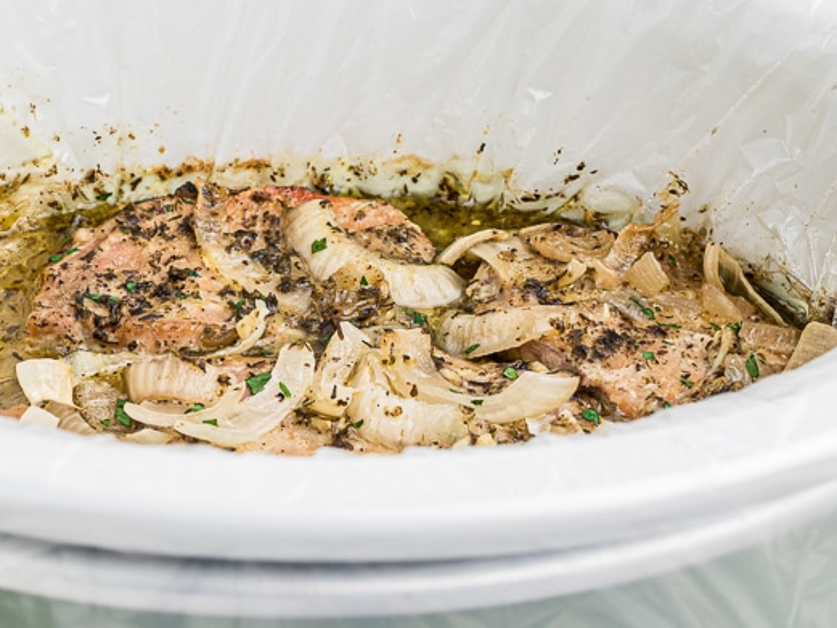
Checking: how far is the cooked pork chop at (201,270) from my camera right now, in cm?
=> 76.7
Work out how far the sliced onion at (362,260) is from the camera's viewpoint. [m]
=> 0.768
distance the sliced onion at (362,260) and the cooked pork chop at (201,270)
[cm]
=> 4.0
